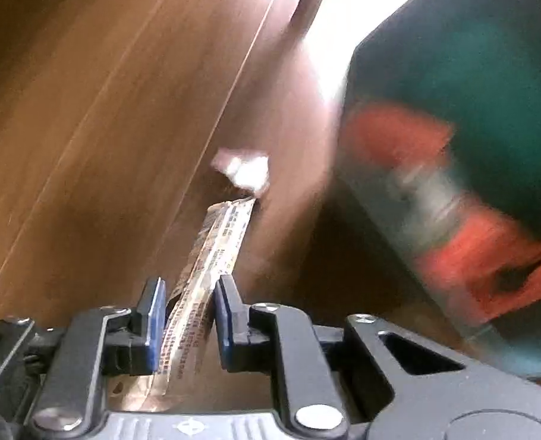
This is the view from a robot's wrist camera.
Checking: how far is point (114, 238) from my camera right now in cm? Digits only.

43.3

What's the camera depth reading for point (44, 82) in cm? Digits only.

46.3

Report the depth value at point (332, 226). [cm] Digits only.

49.5

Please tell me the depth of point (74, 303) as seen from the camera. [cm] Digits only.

40.4

